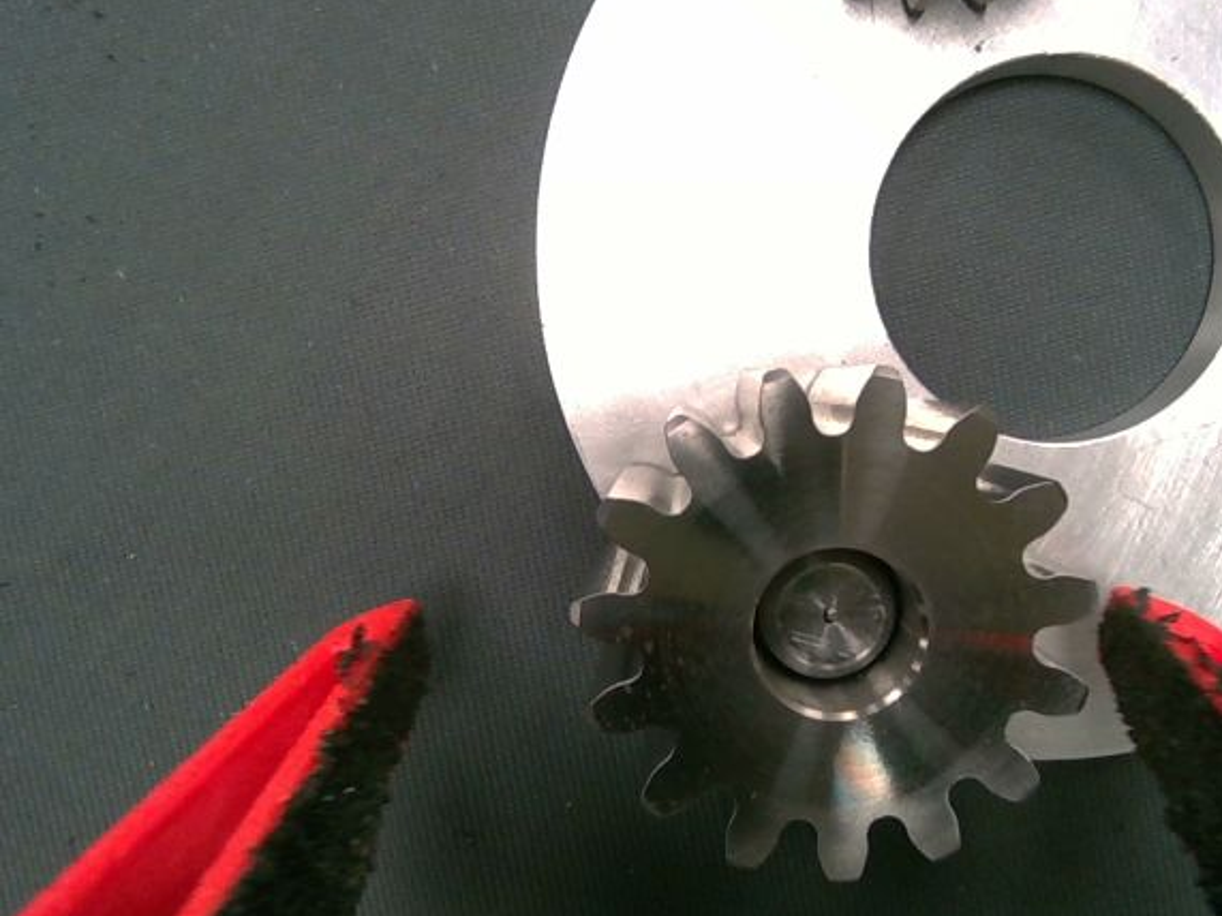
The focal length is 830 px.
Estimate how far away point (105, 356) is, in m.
0.112
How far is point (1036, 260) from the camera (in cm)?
11.5
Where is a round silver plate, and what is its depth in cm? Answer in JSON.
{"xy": [739, 101], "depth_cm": 10.6}
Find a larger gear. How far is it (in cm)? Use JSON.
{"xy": [835, 615], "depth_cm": 8.3}
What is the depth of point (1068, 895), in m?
0.119
